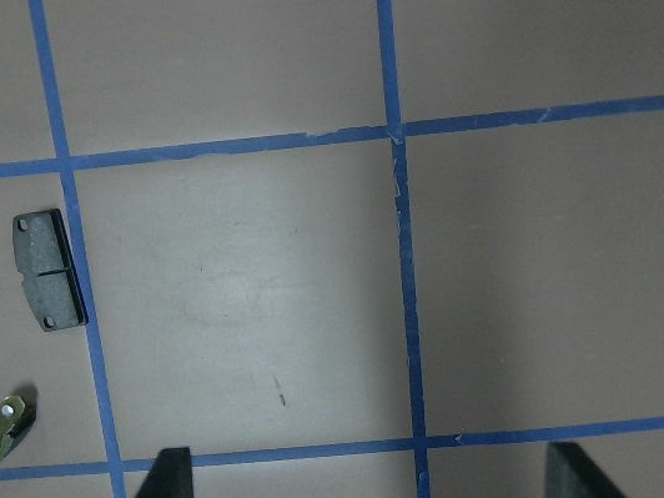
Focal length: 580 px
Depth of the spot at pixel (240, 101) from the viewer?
16.1 in
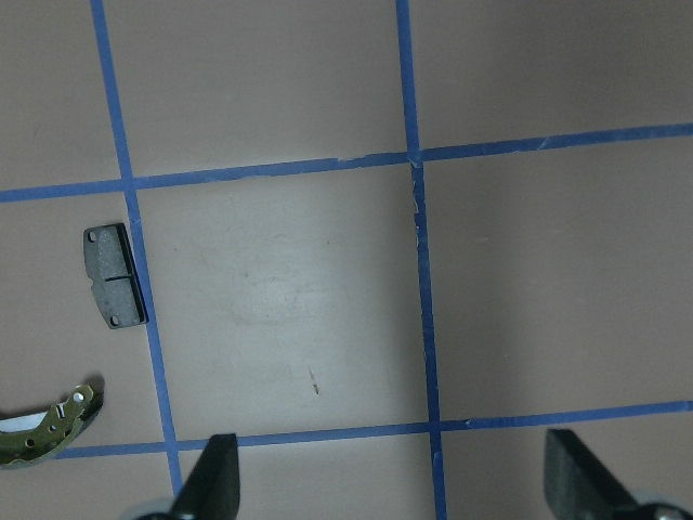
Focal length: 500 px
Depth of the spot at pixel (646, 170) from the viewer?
16.1 in
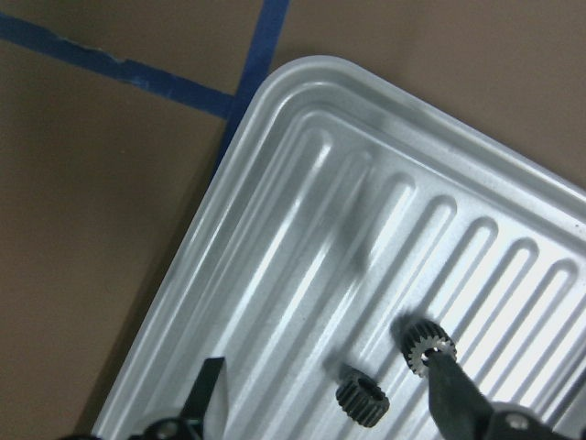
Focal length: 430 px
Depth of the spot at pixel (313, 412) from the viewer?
7.8 in
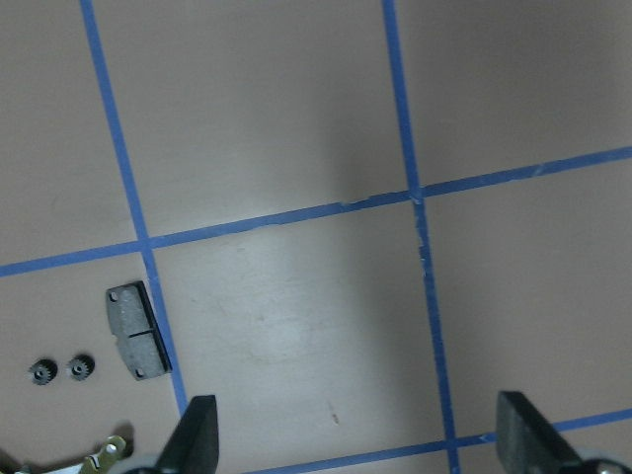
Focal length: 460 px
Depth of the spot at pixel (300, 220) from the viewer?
15.7 in
